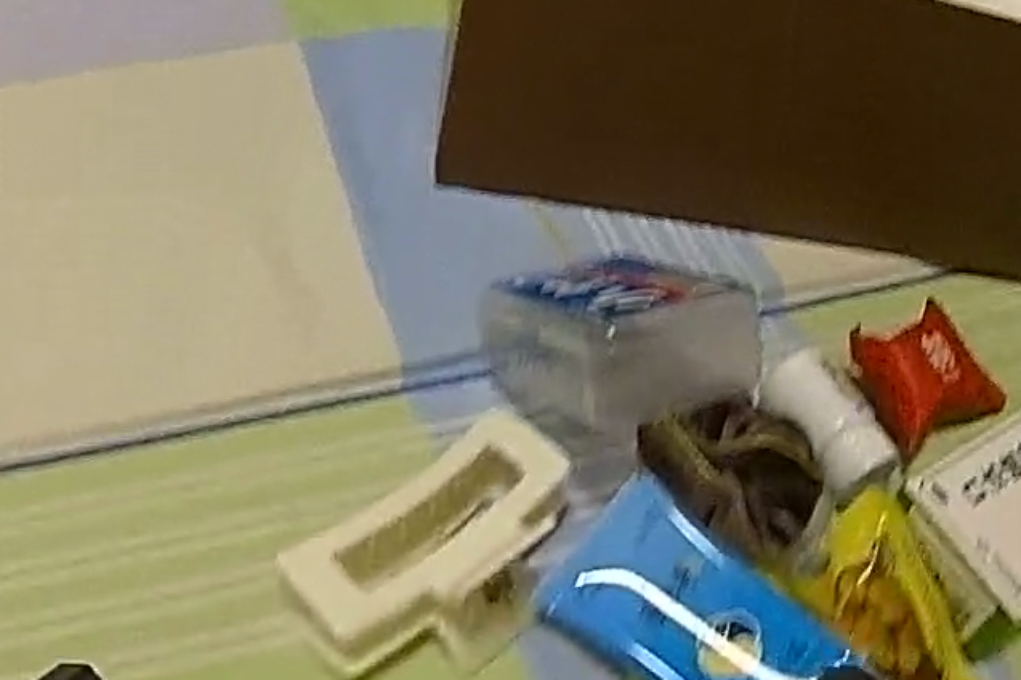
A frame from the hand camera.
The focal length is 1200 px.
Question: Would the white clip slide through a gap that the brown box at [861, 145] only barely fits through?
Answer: yes

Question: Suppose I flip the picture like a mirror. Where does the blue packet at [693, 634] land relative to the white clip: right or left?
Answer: left

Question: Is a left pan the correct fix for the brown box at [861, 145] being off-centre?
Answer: no

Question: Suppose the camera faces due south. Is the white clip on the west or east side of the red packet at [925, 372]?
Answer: east

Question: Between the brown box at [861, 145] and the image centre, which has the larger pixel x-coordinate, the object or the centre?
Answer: the object

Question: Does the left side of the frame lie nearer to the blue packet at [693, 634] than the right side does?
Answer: no

